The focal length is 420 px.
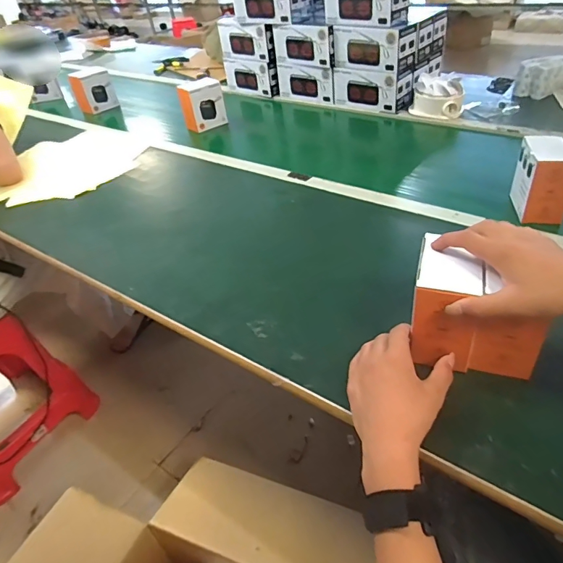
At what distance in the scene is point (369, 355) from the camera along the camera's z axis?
43.3 centimetres

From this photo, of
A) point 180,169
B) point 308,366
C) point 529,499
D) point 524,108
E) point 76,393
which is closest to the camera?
point 529,499

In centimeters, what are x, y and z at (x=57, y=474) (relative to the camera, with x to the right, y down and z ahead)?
(-58.1, 50.4, 121.2)

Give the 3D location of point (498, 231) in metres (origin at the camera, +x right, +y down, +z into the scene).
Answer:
(0.224, -0.052, 0.409)

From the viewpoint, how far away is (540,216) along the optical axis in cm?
62.9

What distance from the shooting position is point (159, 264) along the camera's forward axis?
669 mm

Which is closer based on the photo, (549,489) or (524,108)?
(549,489)

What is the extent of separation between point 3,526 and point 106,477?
0.756 ft

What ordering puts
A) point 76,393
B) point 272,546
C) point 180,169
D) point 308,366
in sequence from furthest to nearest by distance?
point 76,393
point 180,169
point 272,546
point 308,366

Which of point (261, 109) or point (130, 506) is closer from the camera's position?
point (130, 506)

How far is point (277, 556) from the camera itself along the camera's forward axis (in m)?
0.789

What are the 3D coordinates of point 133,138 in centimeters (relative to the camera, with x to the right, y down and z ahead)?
(-37.5, -36.8, 110.3)

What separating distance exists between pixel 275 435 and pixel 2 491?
0.687m

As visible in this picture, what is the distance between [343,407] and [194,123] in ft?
2.903

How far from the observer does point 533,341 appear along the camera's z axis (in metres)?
0.398

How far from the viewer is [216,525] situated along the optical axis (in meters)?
0.838

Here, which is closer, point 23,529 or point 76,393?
point 23,529

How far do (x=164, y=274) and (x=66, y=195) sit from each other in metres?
0.378

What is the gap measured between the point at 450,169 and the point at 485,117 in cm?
15.0

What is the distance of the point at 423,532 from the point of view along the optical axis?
322mm

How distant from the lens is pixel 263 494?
2.898 feet

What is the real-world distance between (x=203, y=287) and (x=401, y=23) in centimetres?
84.7

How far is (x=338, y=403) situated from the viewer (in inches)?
17.38
